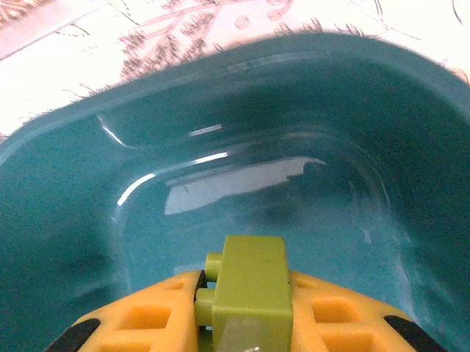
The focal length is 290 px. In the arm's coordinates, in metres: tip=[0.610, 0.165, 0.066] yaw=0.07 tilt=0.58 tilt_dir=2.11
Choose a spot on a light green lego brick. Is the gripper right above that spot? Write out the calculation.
Light green lego brick: pixel (252, 307)
Where the gripper would land: (240, 284)
Error right in the image ~ 0.010 m
Error up in the image ~ 0.003 m
Image right, in the arm's axes = (cos(yaw), sin(yaw)) = (cos(0.07), sin(0.07)) = (0.998, 0.070)
Image up, in the arm's axes = (-sin(yaw), cos(yaw)) = (-0.070, 0.998)
Move = error right * image right + error up * image up = 0.010 * (0.998, 0.070) + 0.003 * (-0.070, 0.998) = (0.010, 0.004) m
Target = tip + move = (0.610, 0.165) + (0.010, 0.004) = (0.620, 0.169) m
Length of the move = sqrt(0.010**2 + 0.004**2) = 0.011 m
Lined up (within 0.02 m)? 0.011 < 0.02, so yes
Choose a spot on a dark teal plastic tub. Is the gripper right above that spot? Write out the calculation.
Dark teal plastic tub: pixel (325, 142)
Where the gripper would land: (240, 284)
Error right in the image ~ 0.029 m
Error up in the image ~ 0.050 m
Image right, in the arm's axes = (cos(yaw), sin(yaw)) = (cos(0.07), sin(0.07)) = (0.998, 0.070)
Image up, in the arm's axes = (-sin(yaw), cos(yaw)) = (-0.070, 0.998)
Move = error right * image right + error up * image up = 0.029 * (0.998, 0.070) + 0.050 * (-0.070, 0.998) = (0.025, 0.052) m
Target = tip + move = (0.610, 0.165) + (0.025, 0.052) = (0.635, 0.217) m
Length of the move = sqrt(0.025**2 + 0.052**2) = 0.058 m
Lined up (within 0.02 m)? 0.058 >= 0.02, so no
